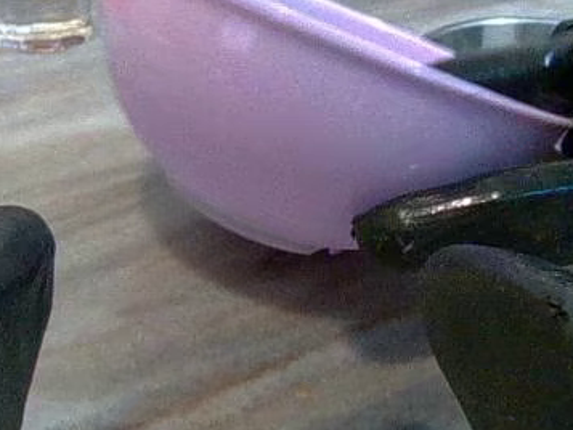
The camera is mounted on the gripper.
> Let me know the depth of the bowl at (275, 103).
143 mm
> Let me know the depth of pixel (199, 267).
204 mm
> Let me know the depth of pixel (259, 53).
138 mm
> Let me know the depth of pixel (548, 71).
166 mm
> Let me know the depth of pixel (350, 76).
136 mm
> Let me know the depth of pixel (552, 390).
77 mm
